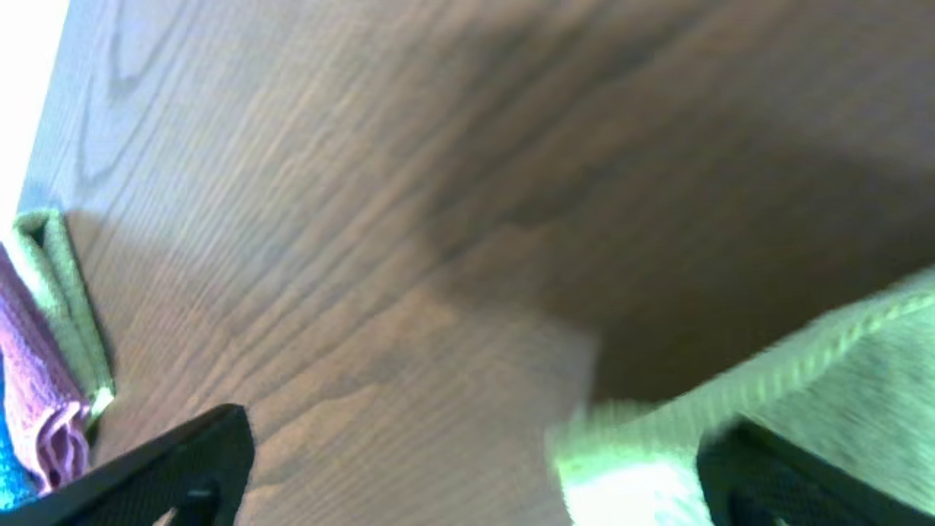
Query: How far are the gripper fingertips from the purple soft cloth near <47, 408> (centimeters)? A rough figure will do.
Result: About 32 cm.
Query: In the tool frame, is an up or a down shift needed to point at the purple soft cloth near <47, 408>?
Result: Down.
